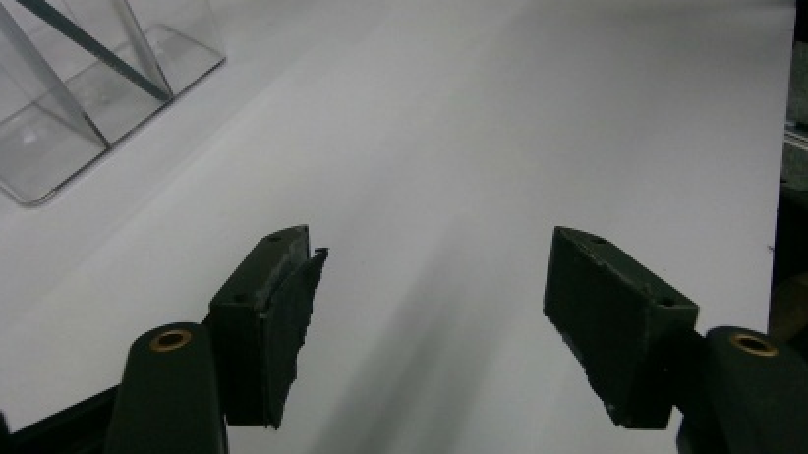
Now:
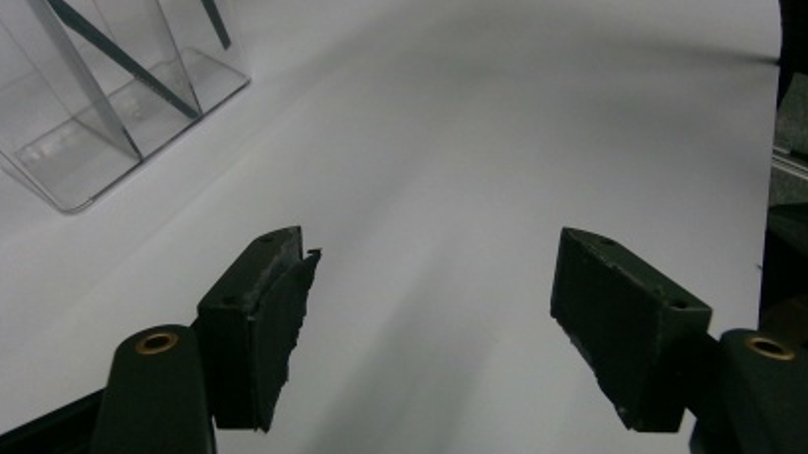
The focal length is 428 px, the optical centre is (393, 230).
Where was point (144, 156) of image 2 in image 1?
[111, 142]
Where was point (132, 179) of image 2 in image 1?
[98, 168]
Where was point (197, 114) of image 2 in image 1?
[168, 97]
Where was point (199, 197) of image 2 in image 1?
[173, 186]
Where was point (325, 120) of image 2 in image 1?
[307, 100]
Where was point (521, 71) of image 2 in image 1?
[517, 43]
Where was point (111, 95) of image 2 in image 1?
[71, 79]
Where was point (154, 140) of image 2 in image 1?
[121, 125]
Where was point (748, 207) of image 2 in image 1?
[758, 184]
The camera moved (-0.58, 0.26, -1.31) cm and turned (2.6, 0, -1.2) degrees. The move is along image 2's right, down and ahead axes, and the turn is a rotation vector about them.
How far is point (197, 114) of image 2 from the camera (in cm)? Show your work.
In image 1: (168, 97)
Lens distortion: small
Corrected for the turn = (168, 97) rotated by (-2.6, 0, 1.2) degrees = (174, 113)
Shift in x = 174 - 197 = -23 px
Pixels from centre = 174 - 393 = -219 px
Depth = (focal length * move right - pixels from centre * move ahead) / shift = (428 * (-0.58) - (-219) * (-1.31)) / (-23) = (-248.24 - 286.89) / (-23) = -535.13 / (-23) = 23.3 cm
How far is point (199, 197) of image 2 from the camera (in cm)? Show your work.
In image 1: (173, 186)
Lens distortion: small
Corrected for the turn = (173, 186) rotated by (-2.6, 0, 1.2) degrees = (175, 201)
Shift in x = 175 - 199 = -24 px
Pixels from centre = 175 - 393 = -218 px
Depth = (focal length * move right - pixels from centre * move ahead) / shift = (428 * (-0.58) - (-218) * (-1.31)) / (-24) = (-248.24 - 285.58) / (-24) = -533.82 / (-24) = 22.2 cm
